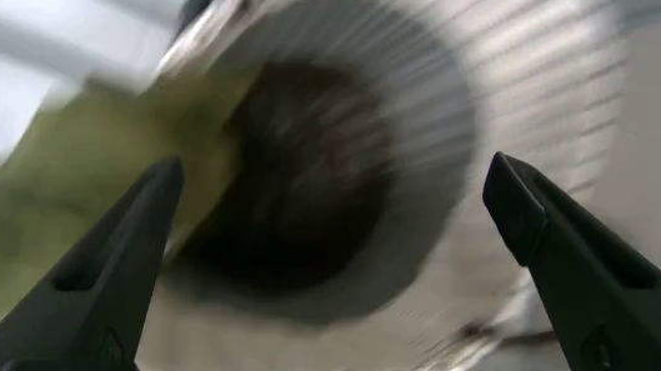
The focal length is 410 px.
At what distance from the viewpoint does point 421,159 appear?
59.4 centimetres

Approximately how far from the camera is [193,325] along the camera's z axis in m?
0.296

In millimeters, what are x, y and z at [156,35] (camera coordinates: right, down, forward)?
(-275, -237, 612)

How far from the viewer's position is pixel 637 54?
0.919 m

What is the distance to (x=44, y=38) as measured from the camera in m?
0.542

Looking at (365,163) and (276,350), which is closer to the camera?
(276,350)

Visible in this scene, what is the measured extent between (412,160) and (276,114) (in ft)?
0.788

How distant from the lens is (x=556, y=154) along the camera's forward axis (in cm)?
40.4

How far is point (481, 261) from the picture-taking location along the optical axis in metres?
0.374

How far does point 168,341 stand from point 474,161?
39.6 centimetres

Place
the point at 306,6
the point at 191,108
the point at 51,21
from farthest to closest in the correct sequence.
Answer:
the point at 51,21 > the point at 306,6 > the point at 191,108

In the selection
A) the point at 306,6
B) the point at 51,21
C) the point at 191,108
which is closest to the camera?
the point at 191,108

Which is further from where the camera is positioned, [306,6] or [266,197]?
[266,197]

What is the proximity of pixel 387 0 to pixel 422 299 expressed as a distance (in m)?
0.326

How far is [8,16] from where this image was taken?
522 mm

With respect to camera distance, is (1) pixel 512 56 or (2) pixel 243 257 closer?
(1) pixel 512 56

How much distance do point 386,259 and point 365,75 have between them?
27.8 centimetres

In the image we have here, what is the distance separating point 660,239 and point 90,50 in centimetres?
105.4

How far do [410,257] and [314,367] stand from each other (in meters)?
0.232

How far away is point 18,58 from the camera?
20.81 inches

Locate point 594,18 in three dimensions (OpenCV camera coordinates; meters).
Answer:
(0.263, -0.168, 0.413)

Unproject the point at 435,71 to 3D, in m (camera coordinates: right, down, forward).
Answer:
(0.141, -0.155, 0.553)

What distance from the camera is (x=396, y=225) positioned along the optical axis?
55.6cm
